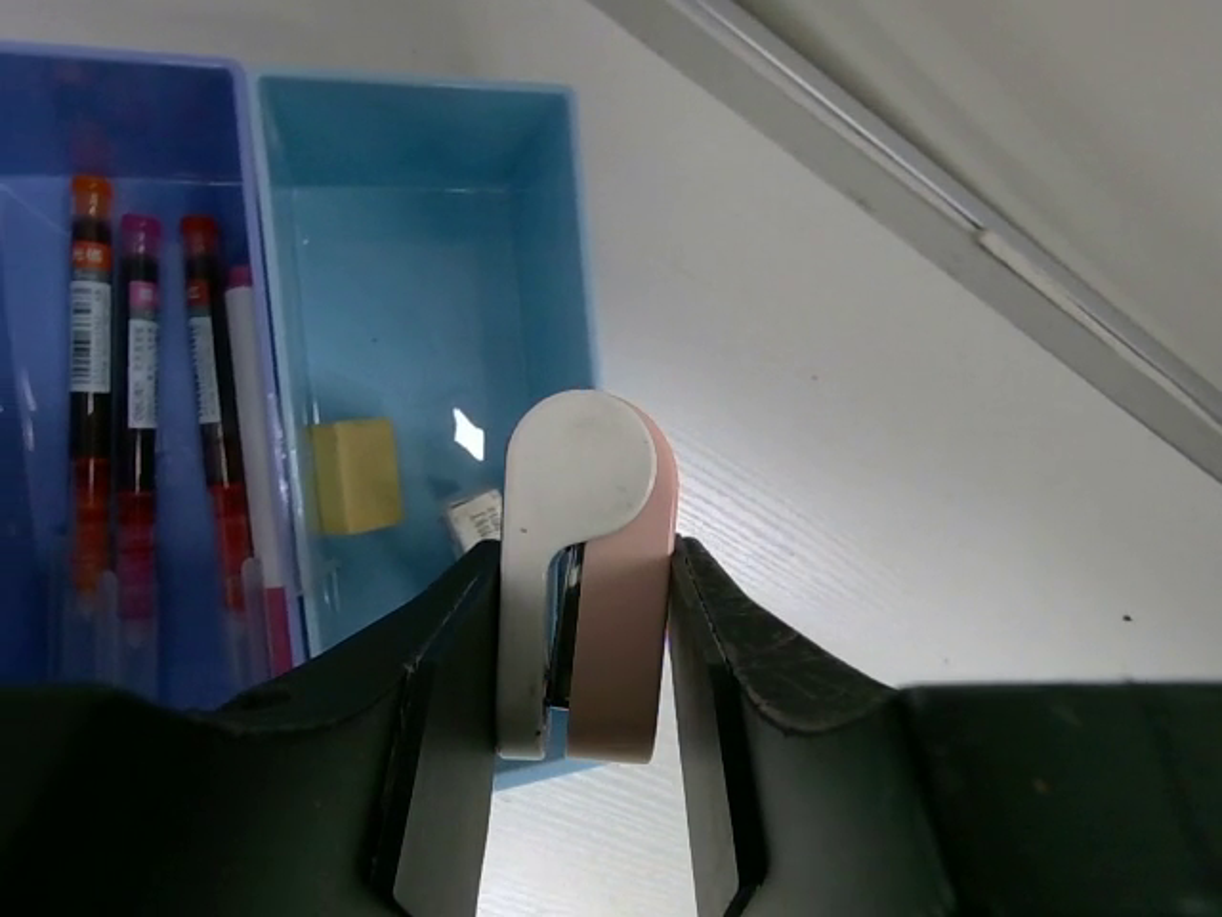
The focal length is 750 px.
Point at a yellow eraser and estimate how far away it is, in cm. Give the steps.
Pixel: (358, 476)
Opposite edges: (345, 421), (357, 533)
Size in pixels = sqrt((357 - 345)**2 + (533 - 421)**2) = 113 px
Real size ~ 3.2 cm
Distance from the camera = focal length * real size / size in pixels = 750 * 3.2 / 113 = 21.2 cm
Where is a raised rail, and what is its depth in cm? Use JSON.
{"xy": [917, 213], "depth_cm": 31.3}
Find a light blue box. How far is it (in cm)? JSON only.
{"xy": [422, 230], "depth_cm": 23.6}
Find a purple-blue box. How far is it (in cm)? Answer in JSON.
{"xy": [39, 230], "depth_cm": 20.0}
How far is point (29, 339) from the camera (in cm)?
20.0
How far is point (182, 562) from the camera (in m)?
0.211
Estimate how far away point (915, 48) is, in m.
0.277
